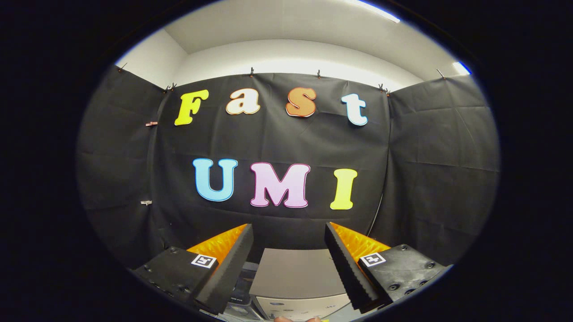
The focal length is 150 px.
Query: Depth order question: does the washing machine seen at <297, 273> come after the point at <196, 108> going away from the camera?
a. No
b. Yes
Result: a
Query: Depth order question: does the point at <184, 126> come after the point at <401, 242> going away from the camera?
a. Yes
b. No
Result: a
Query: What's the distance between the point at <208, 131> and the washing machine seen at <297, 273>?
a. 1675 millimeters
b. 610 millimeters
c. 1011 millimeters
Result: c
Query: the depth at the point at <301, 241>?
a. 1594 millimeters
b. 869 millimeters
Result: b
